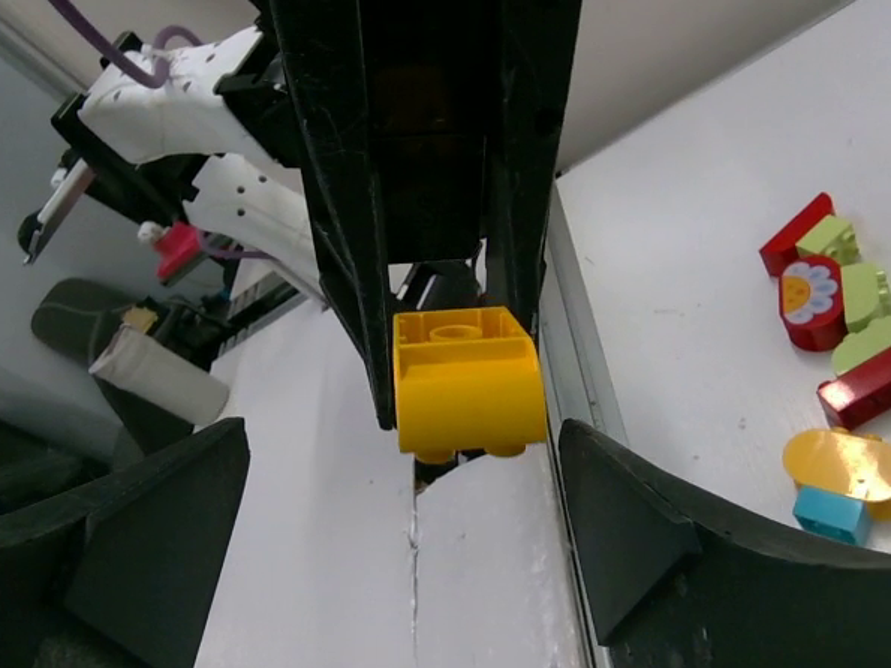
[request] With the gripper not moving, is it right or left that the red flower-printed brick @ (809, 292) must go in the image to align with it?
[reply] left
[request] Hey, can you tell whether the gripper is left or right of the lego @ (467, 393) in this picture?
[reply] left
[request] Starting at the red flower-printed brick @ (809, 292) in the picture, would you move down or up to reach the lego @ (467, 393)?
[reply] down
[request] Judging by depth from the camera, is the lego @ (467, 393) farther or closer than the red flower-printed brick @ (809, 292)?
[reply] closer
